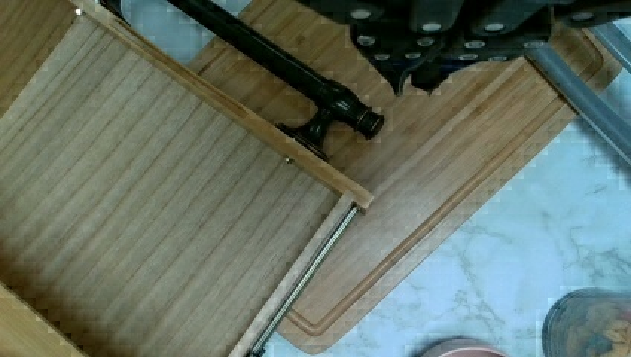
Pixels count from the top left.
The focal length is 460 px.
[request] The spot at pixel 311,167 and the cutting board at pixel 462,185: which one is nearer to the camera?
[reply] The spot at pixel 311,167
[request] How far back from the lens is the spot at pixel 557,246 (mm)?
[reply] About 412 millimeters
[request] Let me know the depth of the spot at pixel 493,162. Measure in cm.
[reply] About 42.3 centimeters
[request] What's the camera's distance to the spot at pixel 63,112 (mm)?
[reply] About 453 millimeters
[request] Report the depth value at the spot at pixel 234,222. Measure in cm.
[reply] About 43.1 centimeters
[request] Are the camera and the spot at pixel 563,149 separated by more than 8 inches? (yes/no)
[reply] Yes
